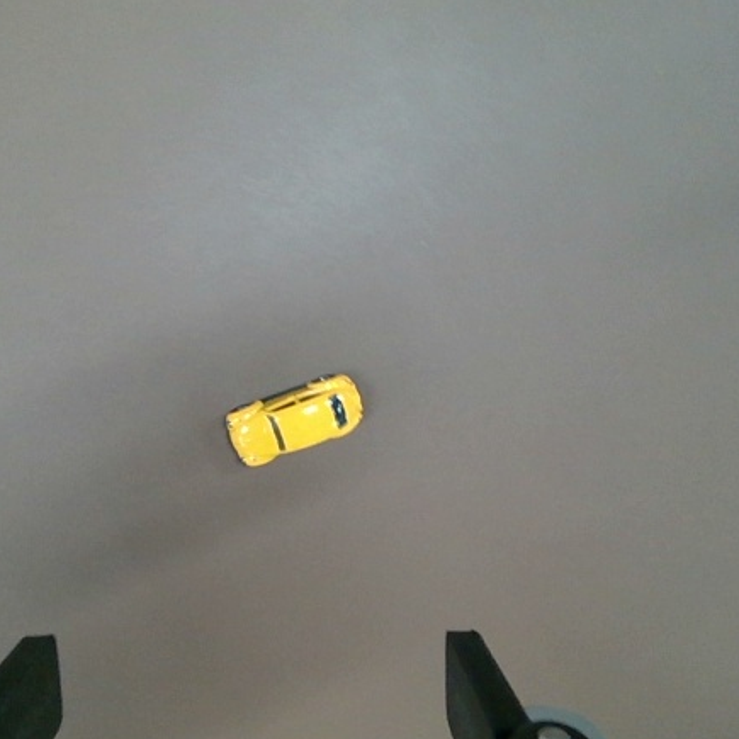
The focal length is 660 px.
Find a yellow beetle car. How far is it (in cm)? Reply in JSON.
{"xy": [303, 417], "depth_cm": 50.2}
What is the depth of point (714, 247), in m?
0.516
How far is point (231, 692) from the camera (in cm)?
58.4
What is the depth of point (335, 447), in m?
0.540
